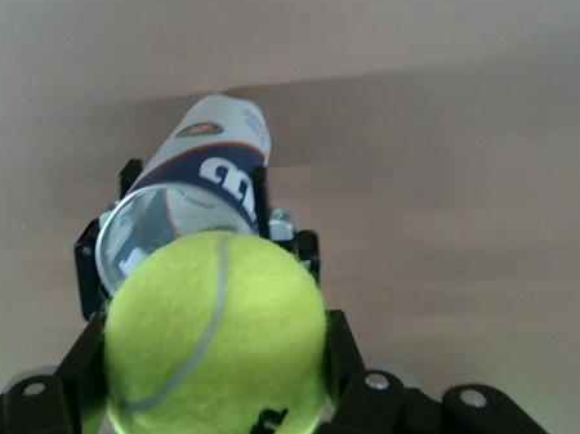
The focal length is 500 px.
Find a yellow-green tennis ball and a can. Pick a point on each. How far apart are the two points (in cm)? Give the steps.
Yellow-green tennis ball: at (215, 326), depth ≈ 12.5 cm
Can: at (192, 188), depth ≈ 22.8 cm
Gap in the image plane ≈ 3.2 cm
Depth gap = 22.8 - 12.5 = 10.3 cm
Straight-line distance = √(gap in the image plane² + depth gap²) = √(3.2² + 10.3²) = 10.8 cm
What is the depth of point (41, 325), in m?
0.590
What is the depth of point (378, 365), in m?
0.530
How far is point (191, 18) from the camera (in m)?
0.396
